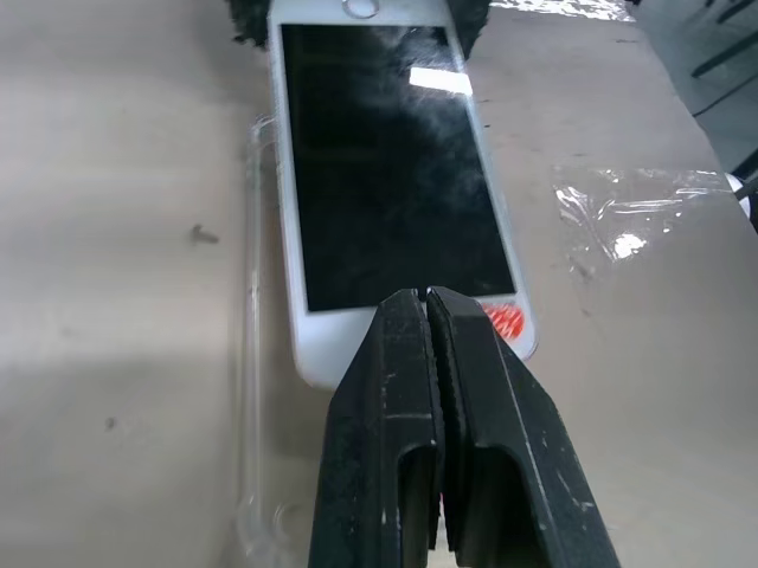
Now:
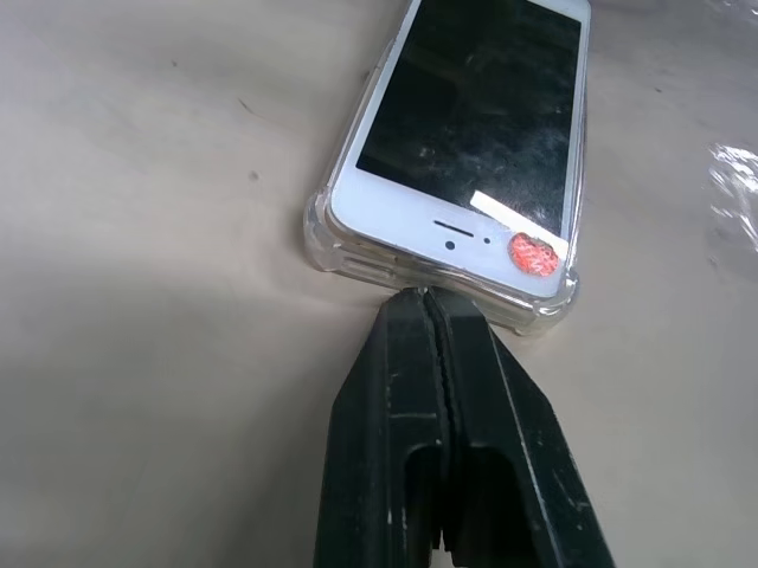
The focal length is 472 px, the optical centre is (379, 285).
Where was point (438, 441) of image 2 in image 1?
on the gripper
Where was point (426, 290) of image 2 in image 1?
on the gripper
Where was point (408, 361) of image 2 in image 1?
on the gripper
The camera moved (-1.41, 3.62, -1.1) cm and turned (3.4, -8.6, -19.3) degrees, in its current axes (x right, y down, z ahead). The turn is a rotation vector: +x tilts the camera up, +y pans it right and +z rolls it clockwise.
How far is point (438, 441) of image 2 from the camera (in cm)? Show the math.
Match in image 1: it moves with the camera, so can't triangulate
Depth ≈ 5.7 cm
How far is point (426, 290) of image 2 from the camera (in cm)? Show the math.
Match in image 1: it moves with the camera, so can't triangulate
Depth ≈ 9.7 cm
